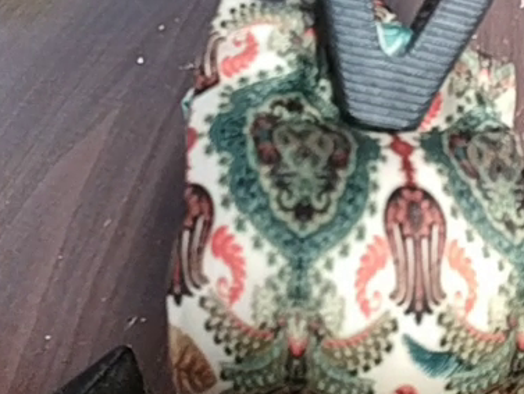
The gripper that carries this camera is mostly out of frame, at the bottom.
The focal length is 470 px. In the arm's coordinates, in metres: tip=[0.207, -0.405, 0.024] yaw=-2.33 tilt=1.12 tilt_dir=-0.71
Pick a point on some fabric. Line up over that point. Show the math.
Fabric: at (366, 274)
Going straight down, the gripper lands at: (337, 382)
Offset right in the picture ~ 0.009 m
Offset up in the picture ~ 0.007 m
Picture right, in the arm's axes = (cos(yaw), sin(yaw)) = (cos(-2.33), sin(-2.33)) = (-0.688, -0.725)
Picture up, in the arm's axes = (-sin(yaw), cos(yaw)) = (0.725, -0.688)
Move = offset right * picture right + offset up * picture up = 0.009 * (-0.688, -0.725) + 0.007 * (0.725, -0.688) = (-0.001, -0.011) m
New position = tip + move = (0.207, -0.405) + (-0.001, -0.011) = (0.206, -0.416) m
Length of the move = sqrt((-0.001)**2 + (-0.011)**2) = 0.011 m
Lined up already (within 0.02 m)? 0.011 < 0.02, so yes
